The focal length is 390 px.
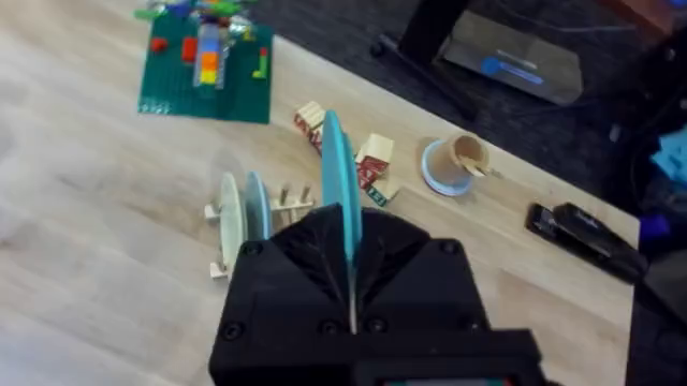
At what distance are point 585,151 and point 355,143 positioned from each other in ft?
5.65

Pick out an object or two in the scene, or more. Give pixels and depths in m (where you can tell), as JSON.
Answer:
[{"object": "black stapler", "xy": [580, 229], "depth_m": 0.525}, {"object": "pale light-blue plate", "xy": [256, 216], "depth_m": 0.388}, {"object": "small wooden dish rack", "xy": [291, 201], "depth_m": 0.480}, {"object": "cream plate", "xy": [228, 219], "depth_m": 0.400}, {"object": "teal plate", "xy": [335, 173]}]

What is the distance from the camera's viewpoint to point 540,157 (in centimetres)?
178.0

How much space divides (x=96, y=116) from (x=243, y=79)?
182 millimetres

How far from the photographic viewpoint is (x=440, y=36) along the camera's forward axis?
1461 mm

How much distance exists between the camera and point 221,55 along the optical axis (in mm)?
462

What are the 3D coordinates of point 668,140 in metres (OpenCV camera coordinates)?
(1.309, -0.189, 1.605)

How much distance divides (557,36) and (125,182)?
2217mm

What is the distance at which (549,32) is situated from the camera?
2.02 meters

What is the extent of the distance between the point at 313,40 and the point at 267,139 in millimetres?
1267

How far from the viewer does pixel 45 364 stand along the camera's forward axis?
0.38 meters

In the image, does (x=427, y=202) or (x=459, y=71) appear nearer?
(x=427, y=202)

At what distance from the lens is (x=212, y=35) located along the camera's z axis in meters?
0.46

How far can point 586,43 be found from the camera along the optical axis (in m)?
2.07

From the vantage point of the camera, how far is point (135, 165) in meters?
0.46

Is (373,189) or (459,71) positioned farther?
(459,71)

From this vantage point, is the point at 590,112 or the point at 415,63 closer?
the point at 415,63

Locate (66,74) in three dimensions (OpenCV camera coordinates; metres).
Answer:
(-0.346, -0.138, 0.480)
